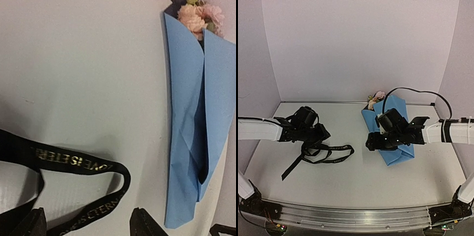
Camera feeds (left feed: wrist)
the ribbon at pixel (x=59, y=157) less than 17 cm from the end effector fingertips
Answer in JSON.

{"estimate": true}

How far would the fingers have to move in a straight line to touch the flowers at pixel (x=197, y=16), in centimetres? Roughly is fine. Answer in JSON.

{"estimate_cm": 41}

